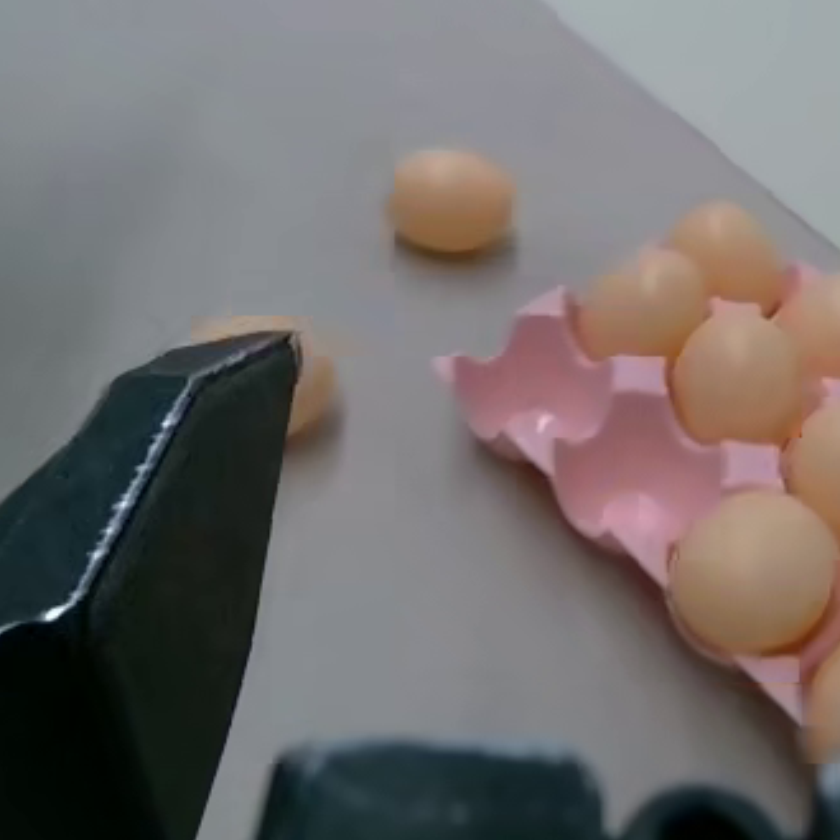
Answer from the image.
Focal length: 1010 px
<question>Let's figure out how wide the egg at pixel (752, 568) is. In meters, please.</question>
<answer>I'd estimate 0.042 meters.</answer>
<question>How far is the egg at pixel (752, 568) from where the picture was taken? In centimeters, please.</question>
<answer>It's about 24.5 centimeters away.</answer>
